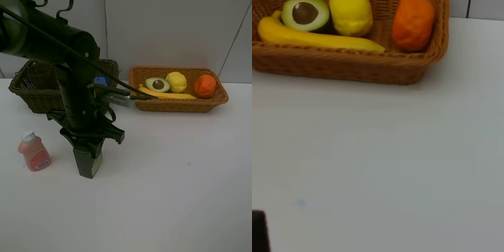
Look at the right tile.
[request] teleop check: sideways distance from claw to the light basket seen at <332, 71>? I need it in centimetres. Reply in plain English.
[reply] The off-center distance of the light basket seen at <332, 71> from the gripper centerline is 11.7cm left.
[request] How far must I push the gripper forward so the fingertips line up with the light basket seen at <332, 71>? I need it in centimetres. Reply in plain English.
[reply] The axial distance from the jaws to the light basket seen at <332, 71> is 42.4cm.
